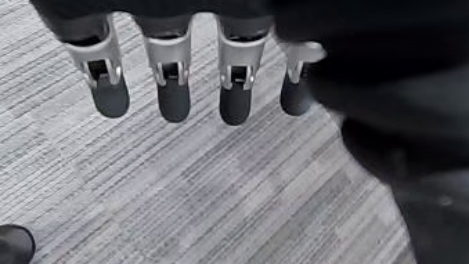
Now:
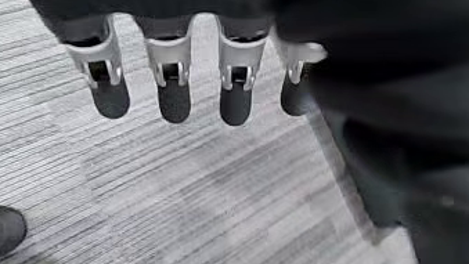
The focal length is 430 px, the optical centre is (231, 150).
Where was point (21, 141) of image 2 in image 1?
[11, 156]
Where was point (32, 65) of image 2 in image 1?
[7, 78]
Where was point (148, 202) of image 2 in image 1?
[152, 192]
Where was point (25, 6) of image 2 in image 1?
out of view
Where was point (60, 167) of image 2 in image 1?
[55, 175]
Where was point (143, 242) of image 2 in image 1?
[154, 232]
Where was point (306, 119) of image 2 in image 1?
hidden
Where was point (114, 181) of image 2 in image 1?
[112, 178]
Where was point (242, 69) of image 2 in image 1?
on the gripper
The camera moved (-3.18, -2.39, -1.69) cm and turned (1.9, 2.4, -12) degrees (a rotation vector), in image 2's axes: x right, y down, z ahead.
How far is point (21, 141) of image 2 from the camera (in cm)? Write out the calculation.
Match in image 1: (11, 156)
Lens distortion: small
Without the rotation = (11, 156) rotated by (-1.9, -2.4, 12) degrees = (-10, 122)
Shift in x = -10 − 21 = -31 px
Pixels from centre = -10 − 231 = -241 px
Depth = (focal length × move right − pixels from centre × move ahead) / shift = (430 × (-3.18) − (-241) × (-1.69)) / (-31) = (-1367.4 − 407.29) / (-31) = -1774.69 / (-31) = 57.2 cm
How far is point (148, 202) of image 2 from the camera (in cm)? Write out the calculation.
Match in image 1: (152, 192)
Lens distortion: small
Without the rotation = (152, 192) rotated by (-1.9, -2.4, 12) degrees = (124, 187)
Shift in x = 124 − 148 = -24 px
Pixels from centre = 124 − 231 = -107 px
Depth = (focal length × move right − pixels from centre × move ahead) / shift = (430 × (-3.18) − (-107) × (-1.69)) / (-24) = (-1367.4 − 180.83) / (-24) = -1548.23 / (-24) = 64.5 cm
